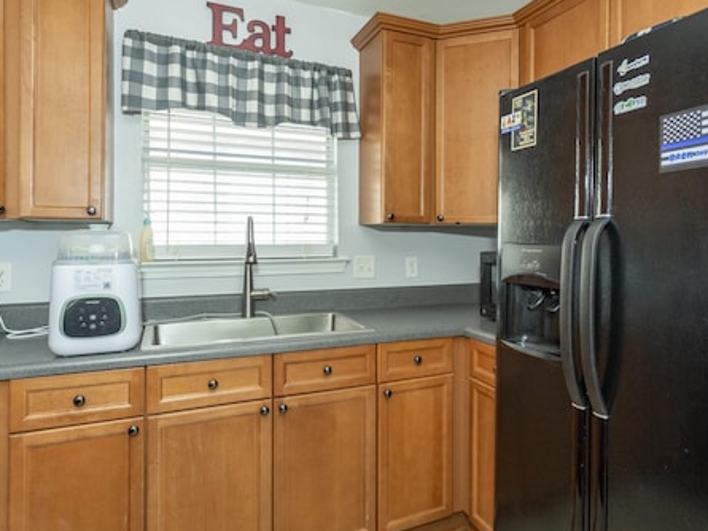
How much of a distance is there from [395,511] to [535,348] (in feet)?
3.46

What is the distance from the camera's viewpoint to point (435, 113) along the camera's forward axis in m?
2.27

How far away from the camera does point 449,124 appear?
2251 millimetres

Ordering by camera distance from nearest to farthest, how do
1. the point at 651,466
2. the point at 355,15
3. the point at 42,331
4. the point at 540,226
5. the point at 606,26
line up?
the point at 651,466
the point at 540,226
the point at 606,26
the point at 42,331
the point at 355,15

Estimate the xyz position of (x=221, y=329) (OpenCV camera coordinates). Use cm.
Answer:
(-56, 28, 218)

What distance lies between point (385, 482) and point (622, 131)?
156 centimetres

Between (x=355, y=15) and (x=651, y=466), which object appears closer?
(x=651, y=466)

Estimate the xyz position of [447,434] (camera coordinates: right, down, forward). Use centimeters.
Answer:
(40, 70, 201)

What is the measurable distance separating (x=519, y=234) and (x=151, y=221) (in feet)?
5.20

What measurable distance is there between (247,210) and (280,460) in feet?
3.68

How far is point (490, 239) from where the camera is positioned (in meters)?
2.75

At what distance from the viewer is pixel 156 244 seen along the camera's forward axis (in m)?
2.18

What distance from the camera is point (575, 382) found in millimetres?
1061

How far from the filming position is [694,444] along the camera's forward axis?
2.72 feet

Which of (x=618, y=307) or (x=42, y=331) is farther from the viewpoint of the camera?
(x=42, y=331)

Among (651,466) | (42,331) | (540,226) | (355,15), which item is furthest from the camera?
(355,15)

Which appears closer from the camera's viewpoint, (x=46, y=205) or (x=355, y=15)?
(x=46, y=205)

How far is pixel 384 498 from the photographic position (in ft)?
6.35

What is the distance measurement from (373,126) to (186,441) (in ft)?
5.04

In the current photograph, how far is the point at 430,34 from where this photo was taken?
221 centimetres

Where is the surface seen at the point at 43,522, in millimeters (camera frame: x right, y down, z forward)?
(-901, 750, 1545)

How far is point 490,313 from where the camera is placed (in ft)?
7.11

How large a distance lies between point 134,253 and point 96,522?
101 cm
